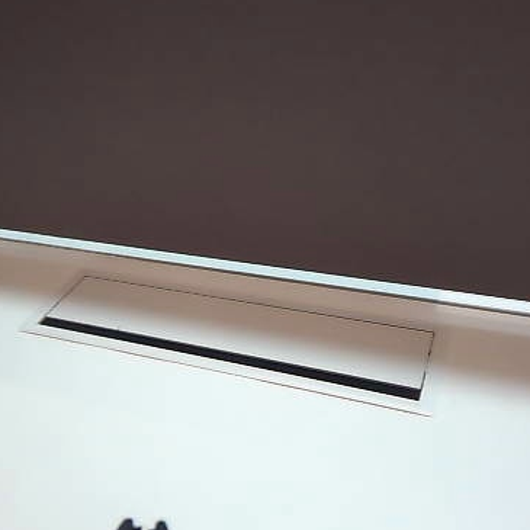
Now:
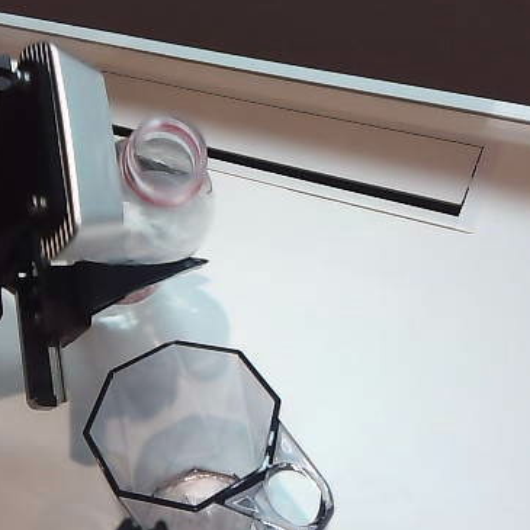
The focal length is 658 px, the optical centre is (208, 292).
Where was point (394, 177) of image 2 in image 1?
[356, 365]
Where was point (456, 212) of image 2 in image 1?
[416, 396]
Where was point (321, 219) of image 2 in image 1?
[293, 410]
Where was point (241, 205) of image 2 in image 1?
[217, 399]
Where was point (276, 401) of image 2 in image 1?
out of view
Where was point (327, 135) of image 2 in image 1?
[292, 327]
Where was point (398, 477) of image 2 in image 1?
out of view
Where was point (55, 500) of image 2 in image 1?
out of view
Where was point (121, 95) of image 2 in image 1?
[102, 297]
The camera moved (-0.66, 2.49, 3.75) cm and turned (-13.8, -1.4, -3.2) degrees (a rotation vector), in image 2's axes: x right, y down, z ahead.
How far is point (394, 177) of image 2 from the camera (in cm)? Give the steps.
Match in image 1: (356, 365)
Lens distortion: small
Corrected for the turn = (356, 365) rotated by (13.8, 1.4, 3.2) degrees = (373, 214)
Disparity in y = 214 - 177 = 37 px
Pixels from centre = 214 - 292 = -78 px
Depth = (focal length * move down - pixels from centre * move ahead) / disparity = (658 * 2.49 - (-78) * 3.75) / 37 = (1638.42 - (-292.5)) / 37 = 1930.92 / 37 = 52.2 cm
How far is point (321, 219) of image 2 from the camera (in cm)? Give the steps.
Match in image 1: (293, 410)
Lens distortion: small
Corrected for the turn = (293, 410) rotated by (13.8, 1.4, 3.2) degrees = (306, 255)
Disparity in y = 255 - 219 = 36 px
Pixels from centre = 255 - 292 = -37 px
Depth = (focal length * move down - pixels from centre * move ahead) / disparity = (658 * 2.49 - (-37) * 3.75) / 36 = (1638.42 - (-138.75)) / 36 = 1777.17 / 36 = 49.4 cm
